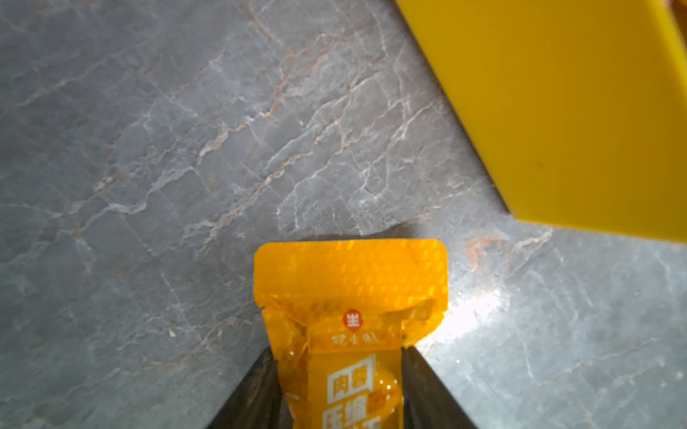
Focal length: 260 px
Relative to the camera, point 440,263 sits at a depth of 8cm.
The 3D distance between point 37,152 and point 67,402 comes to 8cm.
Point 438,214 and point 78,21 sit about 14cm from each other.
The z-distance from the camera to point 37,152 is 8cm.
The photo places point 244,4 at a depth of 9cm.
